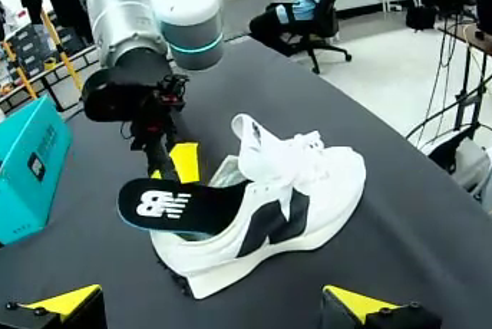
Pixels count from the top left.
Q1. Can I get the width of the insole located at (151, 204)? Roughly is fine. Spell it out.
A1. five centimetres

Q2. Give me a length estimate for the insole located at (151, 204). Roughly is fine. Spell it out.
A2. twelve centimetres

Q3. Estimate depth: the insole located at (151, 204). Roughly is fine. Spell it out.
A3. thirty centimetres

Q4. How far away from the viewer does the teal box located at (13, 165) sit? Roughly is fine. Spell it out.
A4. fifty-one centimetres

